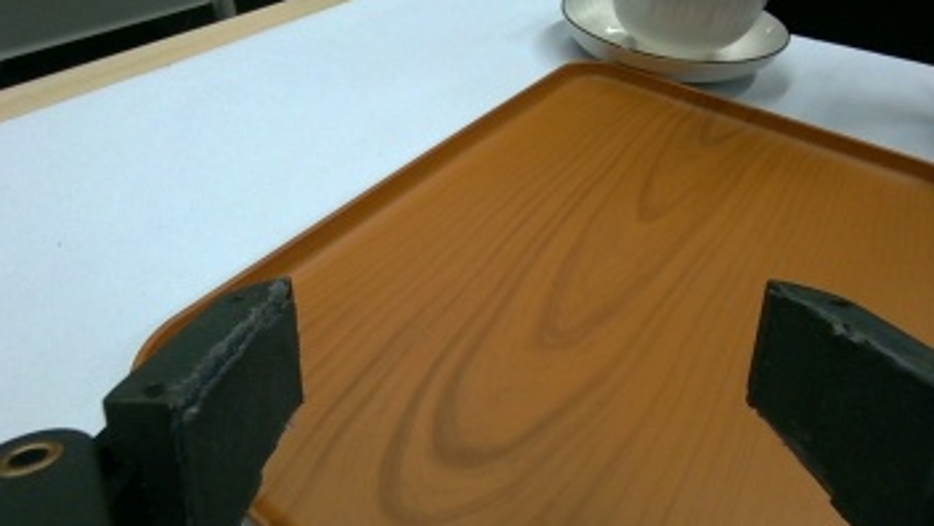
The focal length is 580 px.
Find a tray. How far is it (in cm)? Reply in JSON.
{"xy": [526, 450], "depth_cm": 20.2}
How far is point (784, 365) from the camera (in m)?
0.091
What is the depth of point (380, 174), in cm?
32.8
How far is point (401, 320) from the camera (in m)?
0.244
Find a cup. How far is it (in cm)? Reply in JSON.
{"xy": [691, 9], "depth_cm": 39.8}
